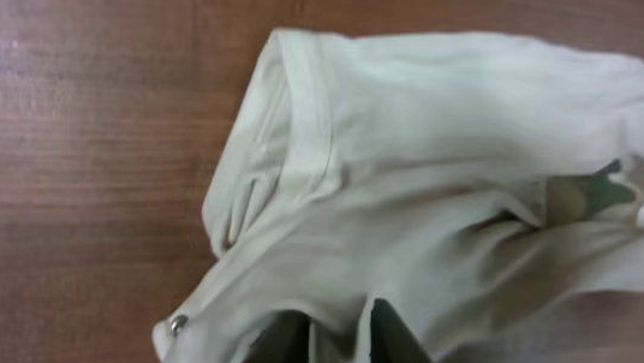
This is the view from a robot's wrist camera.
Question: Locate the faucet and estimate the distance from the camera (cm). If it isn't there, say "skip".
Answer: skip

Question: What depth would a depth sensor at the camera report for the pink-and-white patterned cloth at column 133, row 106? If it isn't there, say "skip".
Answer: skip

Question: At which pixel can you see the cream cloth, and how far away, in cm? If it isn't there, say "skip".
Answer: column 439, row 168, 17.4 centimetres

